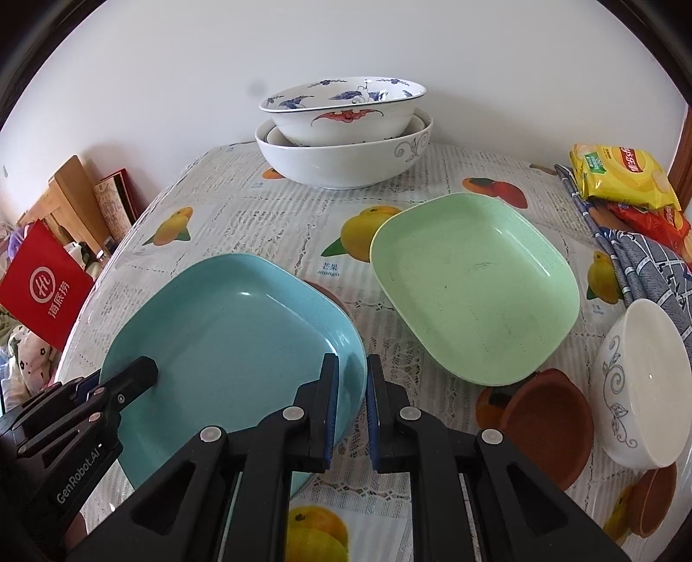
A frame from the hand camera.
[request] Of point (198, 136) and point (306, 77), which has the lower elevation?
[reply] point (198, 136)
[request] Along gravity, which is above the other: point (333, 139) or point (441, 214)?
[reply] point (333, 139)
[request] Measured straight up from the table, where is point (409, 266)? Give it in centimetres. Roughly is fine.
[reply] 0
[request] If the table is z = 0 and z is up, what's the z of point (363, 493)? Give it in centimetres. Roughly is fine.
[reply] 0
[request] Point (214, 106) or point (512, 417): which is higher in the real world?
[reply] point (214, 106)
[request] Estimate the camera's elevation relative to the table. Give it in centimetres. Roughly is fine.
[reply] 16
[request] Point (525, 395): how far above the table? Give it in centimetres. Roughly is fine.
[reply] 3
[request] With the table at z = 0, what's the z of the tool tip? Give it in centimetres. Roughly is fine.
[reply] 3
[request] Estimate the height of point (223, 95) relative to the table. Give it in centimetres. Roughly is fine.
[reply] 10
